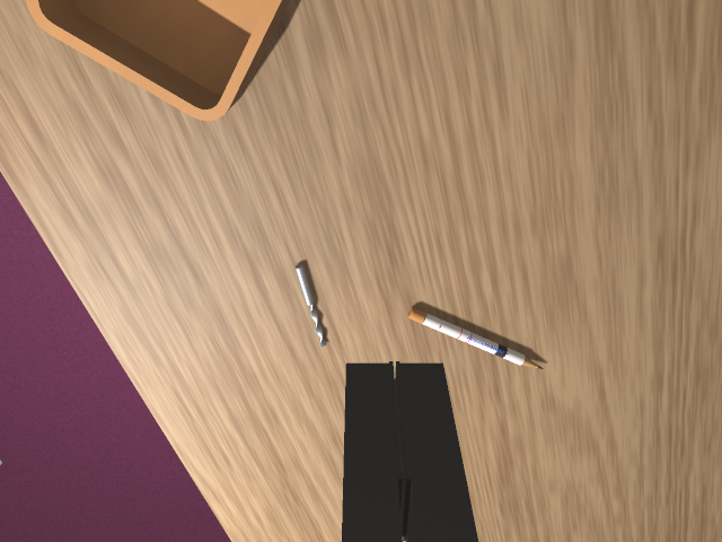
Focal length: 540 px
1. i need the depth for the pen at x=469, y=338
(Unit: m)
0.405
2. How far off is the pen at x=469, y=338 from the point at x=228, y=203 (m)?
0.199
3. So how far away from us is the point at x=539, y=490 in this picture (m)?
0.499
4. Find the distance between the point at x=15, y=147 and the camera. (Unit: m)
0.349
